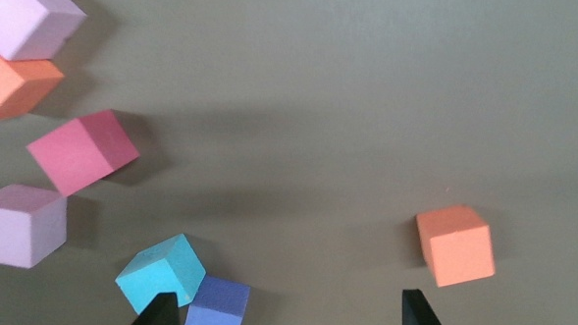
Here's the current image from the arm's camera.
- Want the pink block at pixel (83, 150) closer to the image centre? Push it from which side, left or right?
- Left
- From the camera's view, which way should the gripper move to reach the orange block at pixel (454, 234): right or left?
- Right
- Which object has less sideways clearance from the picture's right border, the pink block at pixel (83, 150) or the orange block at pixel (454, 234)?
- The orange block
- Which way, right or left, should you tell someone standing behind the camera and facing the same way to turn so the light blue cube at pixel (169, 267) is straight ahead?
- Left
